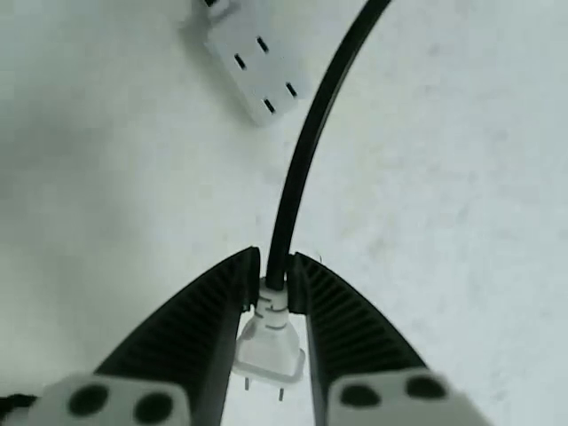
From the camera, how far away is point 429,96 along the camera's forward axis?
204 mm

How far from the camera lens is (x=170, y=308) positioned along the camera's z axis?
0.100 m

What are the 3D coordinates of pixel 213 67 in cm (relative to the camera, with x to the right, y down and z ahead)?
(-3.6, -6.7, 18.5)

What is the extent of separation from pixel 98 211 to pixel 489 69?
0.682 feet

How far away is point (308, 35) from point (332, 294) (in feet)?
0.425

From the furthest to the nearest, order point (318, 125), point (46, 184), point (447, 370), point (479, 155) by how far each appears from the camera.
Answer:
point (447, 370) → point (479, 155) → point (46, 184) → point (318, 125)

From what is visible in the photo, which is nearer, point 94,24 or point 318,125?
point 318,125

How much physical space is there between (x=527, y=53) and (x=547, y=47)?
0.011 metres

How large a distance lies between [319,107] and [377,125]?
3.50 inches

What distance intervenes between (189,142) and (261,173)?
1.49 inches

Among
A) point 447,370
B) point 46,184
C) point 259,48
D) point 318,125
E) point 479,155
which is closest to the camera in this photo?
point 318,125

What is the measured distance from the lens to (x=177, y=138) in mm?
191

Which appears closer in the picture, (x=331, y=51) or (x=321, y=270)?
(x=321, y=270)

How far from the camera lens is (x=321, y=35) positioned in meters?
0.188

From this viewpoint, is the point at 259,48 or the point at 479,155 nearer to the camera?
the point at 259,48

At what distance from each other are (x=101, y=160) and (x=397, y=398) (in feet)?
0.555

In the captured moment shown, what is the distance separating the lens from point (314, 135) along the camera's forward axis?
125 mm

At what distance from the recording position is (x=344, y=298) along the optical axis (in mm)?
110

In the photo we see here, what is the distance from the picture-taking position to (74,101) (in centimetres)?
18.0

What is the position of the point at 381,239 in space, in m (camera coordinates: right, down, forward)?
(0.049, 0.014, 0.222)

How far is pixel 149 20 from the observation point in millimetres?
176

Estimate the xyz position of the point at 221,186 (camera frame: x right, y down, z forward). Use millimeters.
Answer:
(-36, -13, 201)

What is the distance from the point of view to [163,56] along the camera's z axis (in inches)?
7.11
